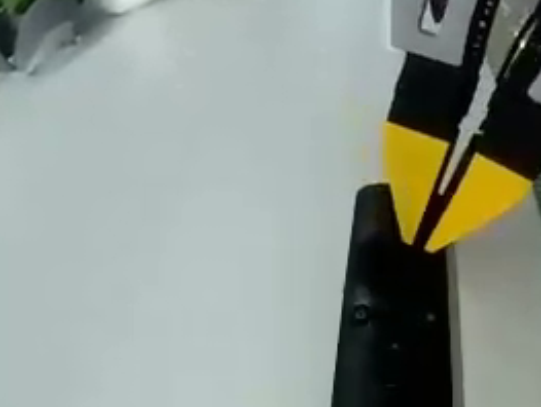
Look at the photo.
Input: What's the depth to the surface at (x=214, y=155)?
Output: Roughly 9.9 inches.
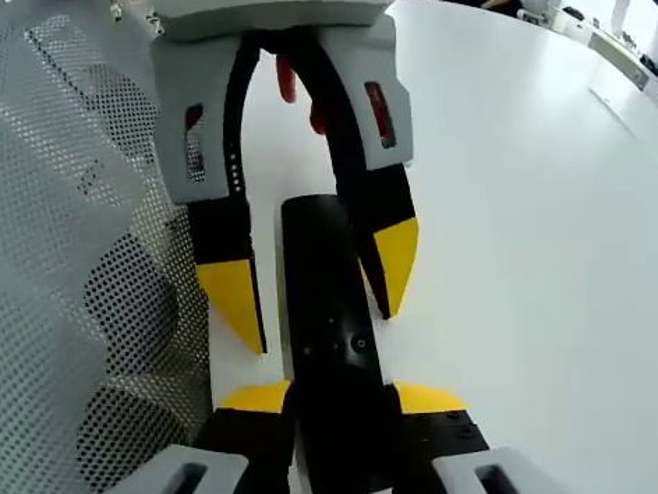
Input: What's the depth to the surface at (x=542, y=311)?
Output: Roughly 5.3 inches.
